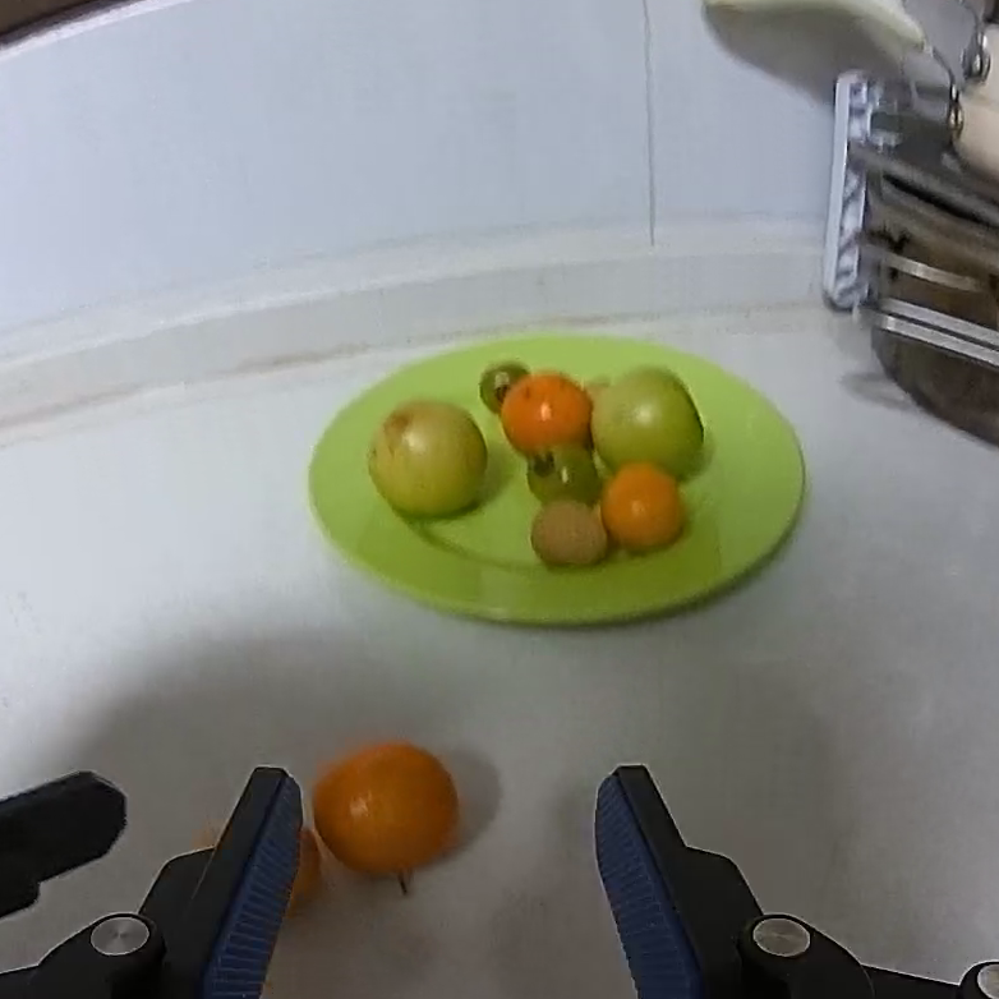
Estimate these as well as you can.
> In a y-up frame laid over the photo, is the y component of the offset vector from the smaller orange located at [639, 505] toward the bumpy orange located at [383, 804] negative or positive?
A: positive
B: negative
B
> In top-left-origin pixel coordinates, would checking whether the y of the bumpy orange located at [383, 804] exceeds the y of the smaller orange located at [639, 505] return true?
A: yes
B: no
A
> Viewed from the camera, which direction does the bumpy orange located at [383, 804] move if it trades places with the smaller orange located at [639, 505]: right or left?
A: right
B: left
A
